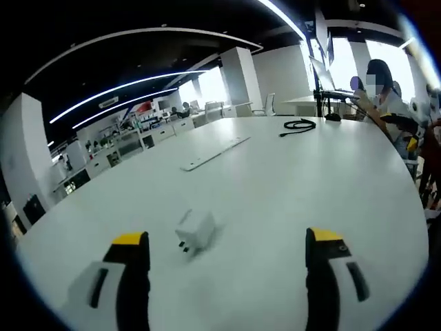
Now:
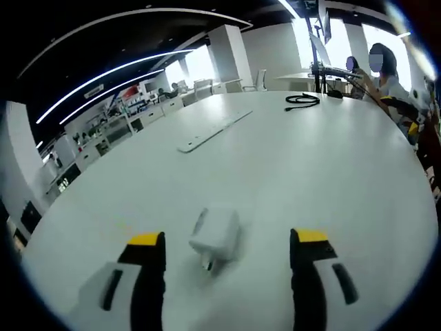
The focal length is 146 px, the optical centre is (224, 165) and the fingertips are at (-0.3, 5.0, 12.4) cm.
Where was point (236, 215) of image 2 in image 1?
[211, 216]
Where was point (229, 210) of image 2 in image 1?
[206, 212]
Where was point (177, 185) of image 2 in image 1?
[176, 196]
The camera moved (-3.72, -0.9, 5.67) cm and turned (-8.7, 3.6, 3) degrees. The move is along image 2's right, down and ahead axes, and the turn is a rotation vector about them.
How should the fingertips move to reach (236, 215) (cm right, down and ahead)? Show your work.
Match in image 1: (211, 216)
Lens distortion: small
Corrected for the turn = (211, 216) rotated by (8.7, -3.6, -3) degrees = (204, 193)
Shift in x = 204 − 236 = -32 px
Pixels from centre = 204 − 224 = -20 px
Depth = (focal length × move right − pixels from centre × move ahead) ÷ shift = (146 × (-3.72) − (-20) × 5.67) ÷ (-32) = (-543.12 − (-113.4)) ÷ (-32) = -429.72 ÷ (-32) = 13.4 cm
Right of the camera ≈ 1.2 cm
Down from the camera ≈ 4.8 cm
From the fingertips = (right, down, depth) − fingertips = (1.2, 4.8, 13.4) − (-0.3, 5.0, 12.4) = (1.5, -0.2, 1.0) cm
Between the fingers? maybe
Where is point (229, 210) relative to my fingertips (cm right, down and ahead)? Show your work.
Match in image 1: (206, 212)
Lens distortion: small
Corrected for the turn = (206, 212) rotated by (8.7, -3.6, -3) degrees = (199, 190)
Shift in x = 199 − 229 = -30 px
Pixels from centre = 199 − 224 = -25 px
Depth = (focal length × move right − pixels from centre × move ahead) ÷ shift = (146 × (-3.72) − (-25) × 5.67) ÷ (-30) = (-543.12 − (-141.75)) ÷ (-30) = -401.37 ÷ (-30) = 13.4 cm
Right of the camera ≈ 0.4 cm
Down from the camera ≈ 4.3 cm
From the fingertips = (right, down, depth) − fingertips = (0.4, 4.3, 13.4) − (-0.3, 5.0, 12.4) = (0.7, -0.7, 1.0) cm
Between the fingers? maybe
